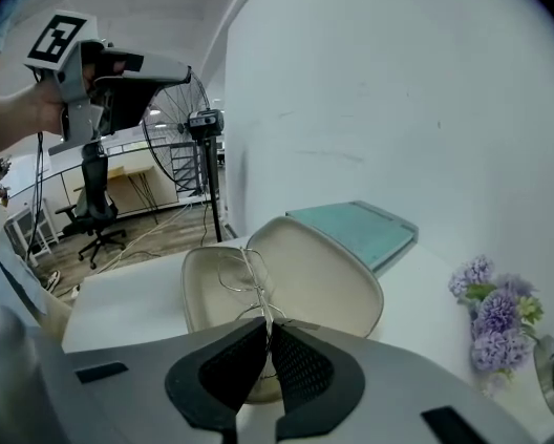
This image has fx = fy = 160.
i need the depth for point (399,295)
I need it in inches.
6.8 inches
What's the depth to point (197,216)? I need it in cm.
202.2 centimetres
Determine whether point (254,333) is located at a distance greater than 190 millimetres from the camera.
No
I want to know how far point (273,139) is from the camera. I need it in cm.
71.5 centimetres
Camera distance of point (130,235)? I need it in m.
1.561 metres
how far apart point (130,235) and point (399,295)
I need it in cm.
244.8 centimetres
